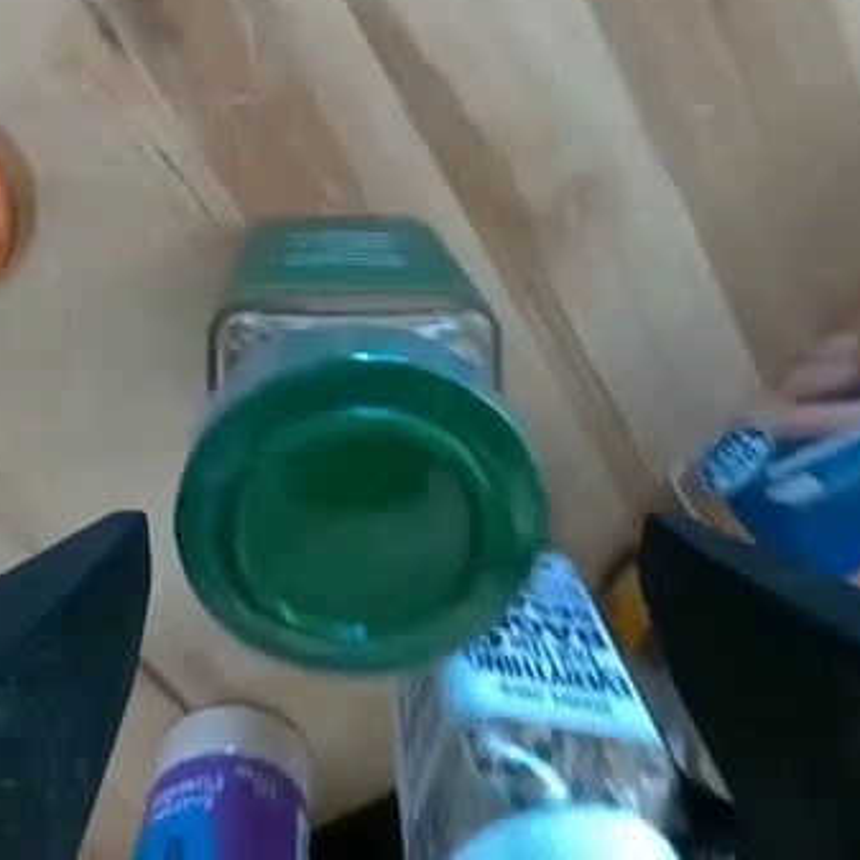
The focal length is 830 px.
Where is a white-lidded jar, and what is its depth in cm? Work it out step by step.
Pixel: (230, 794)
Edges: (154, 782), (310, 782)
Span in pixels = 310 - 154 = 156 px
Real span ~ 4.3 cm
Distance = focal length * real span / span in pixels = 830 * 4.3 / 156 = 22.9 cm
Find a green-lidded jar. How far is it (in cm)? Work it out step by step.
Pixel: (361, 504)
Edges: (197, 444), (526, 444)
Span in pixels = 526 - 197 = 329 px
Real span ~ 3.9 cm
Distance = focal length * real span / span in pixels = 830 * 3.9 / 329 = 9.8 cm
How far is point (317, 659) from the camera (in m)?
0.105
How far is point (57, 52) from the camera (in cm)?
17.9
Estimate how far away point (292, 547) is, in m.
0.102
